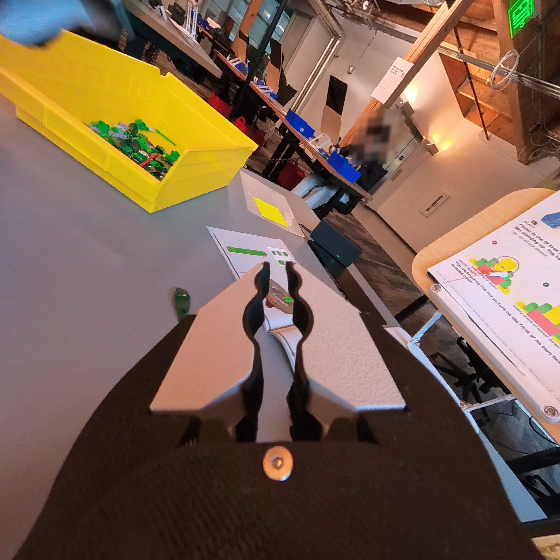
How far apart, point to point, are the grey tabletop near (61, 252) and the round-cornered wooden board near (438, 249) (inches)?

20.1

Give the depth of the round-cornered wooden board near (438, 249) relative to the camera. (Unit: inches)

17.1

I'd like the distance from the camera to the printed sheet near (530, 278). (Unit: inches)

14.0

